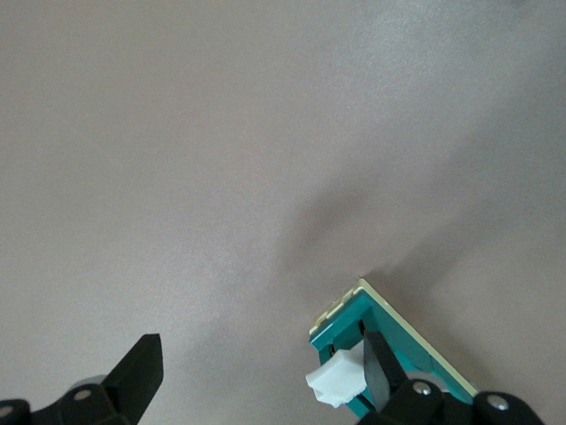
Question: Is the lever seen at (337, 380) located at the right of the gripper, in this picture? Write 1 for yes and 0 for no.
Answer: 1

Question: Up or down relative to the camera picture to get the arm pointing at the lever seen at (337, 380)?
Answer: Down

